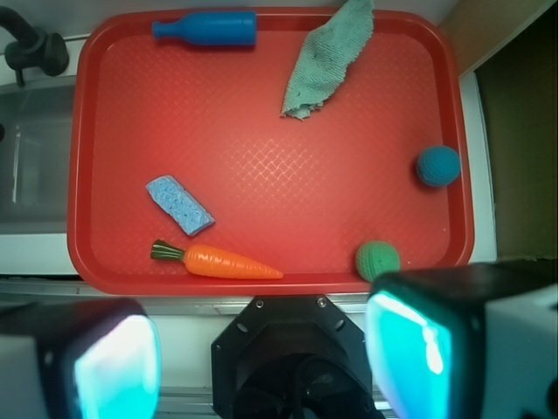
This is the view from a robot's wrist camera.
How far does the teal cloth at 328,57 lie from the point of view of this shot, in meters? That's 0.293 m.
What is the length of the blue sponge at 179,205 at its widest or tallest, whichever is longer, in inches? Around 2.9 in long.
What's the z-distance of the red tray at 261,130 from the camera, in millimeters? Somewhere near 321 mm.
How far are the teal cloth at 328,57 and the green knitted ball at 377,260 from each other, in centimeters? About 21.3 cm apart.
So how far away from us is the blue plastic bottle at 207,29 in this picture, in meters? That's 0.302 m.
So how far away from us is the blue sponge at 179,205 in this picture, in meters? It's 0.297 m away.
